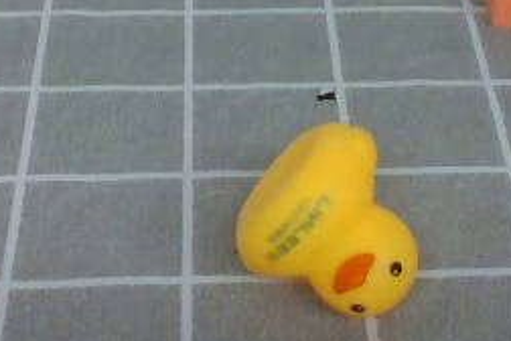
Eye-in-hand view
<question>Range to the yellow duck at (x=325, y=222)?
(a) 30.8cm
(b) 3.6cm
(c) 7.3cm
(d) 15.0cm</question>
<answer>(a)</answer>
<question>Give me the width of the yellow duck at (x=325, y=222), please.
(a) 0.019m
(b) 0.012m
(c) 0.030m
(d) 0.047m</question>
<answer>(d)</answer>
